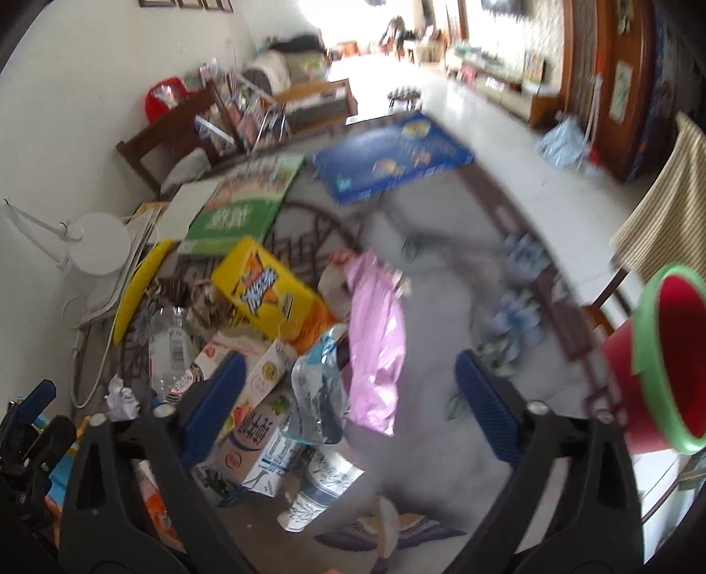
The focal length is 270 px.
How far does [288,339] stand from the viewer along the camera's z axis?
0.769ft

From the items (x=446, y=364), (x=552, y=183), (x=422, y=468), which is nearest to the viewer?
(x=422, y=468)

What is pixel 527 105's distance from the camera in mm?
1643

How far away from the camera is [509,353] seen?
22.8 cm

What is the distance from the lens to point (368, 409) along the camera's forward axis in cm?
17.9

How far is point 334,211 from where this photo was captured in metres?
0.394

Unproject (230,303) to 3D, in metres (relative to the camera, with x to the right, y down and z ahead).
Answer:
(-0.129, 0.028, 0.268)

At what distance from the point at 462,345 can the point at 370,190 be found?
0.853 feet

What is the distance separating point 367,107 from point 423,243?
269.9cm

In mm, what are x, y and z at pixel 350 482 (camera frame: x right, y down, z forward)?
(-1, 162, 170)

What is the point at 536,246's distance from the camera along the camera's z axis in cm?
28.6

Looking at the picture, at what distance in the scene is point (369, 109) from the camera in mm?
2369

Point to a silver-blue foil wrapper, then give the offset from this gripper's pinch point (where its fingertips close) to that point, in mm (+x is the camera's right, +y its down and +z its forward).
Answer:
(317, 393), offset (-22, 37, 31)

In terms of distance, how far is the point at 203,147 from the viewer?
81.2 cm

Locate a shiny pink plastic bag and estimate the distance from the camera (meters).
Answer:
(375, 349), 0.178 meters

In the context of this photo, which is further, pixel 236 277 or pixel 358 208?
pixel 358 208

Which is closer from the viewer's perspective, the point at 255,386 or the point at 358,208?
the point at 255,386

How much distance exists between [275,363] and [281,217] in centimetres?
27.5

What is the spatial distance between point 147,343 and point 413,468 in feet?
1.332
